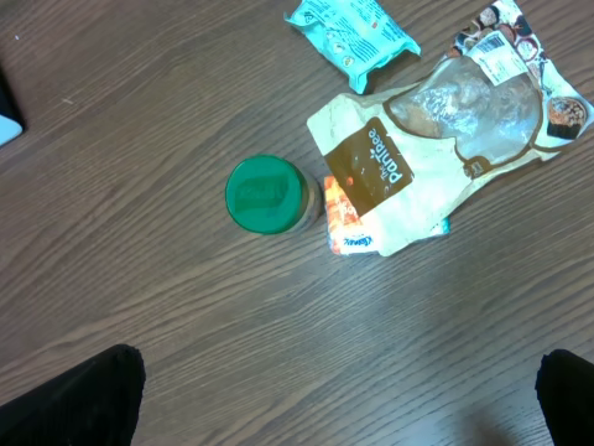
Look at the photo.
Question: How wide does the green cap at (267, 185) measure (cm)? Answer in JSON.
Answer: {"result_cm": 6.8}

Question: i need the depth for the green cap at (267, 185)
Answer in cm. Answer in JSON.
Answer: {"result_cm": 32.7}

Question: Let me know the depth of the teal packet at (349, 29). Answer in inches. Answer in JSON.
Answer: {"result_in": 15.0}

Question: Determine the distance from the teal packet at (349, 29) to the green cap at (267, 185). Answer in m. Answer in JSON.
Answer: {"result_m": 0.175}

